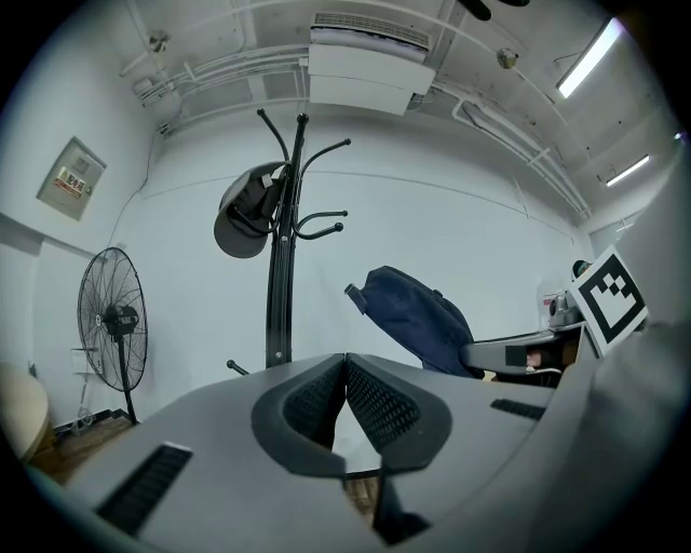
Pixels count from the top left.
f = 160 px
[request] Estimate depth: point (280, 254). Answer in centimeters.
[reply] 34.9 cm
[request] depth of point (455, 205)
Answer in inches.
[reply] 46.7 in
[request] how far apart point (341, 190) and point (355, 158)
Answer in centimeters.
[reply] 39.0 cm
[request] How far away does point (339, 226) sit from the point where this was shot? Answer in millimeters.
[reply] 362 mm
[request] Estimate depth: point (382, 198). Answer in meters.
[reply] 1.117 m
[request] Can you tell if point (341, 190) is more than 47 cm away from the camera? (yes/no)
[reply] yes
